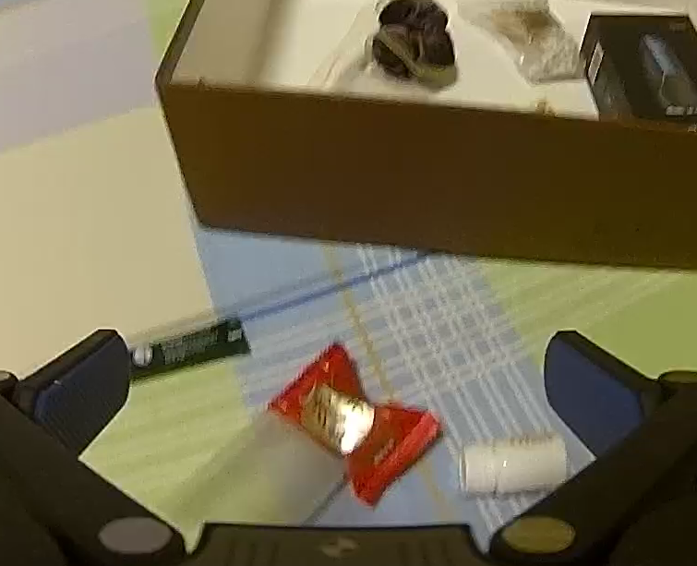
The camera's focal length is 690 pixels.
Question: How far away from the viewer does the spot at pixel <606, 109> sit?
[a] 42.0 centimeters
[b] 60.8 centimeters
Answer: a

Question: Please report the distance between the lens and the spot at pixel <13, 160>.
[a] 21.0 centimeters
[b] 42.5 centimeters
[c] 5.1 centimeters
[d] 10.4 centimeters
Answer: b

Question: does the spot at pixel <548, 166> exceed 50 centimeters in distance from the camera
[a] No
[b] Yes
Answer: a

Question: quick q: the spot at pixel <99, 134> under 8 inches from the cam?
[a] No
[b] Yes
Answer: a

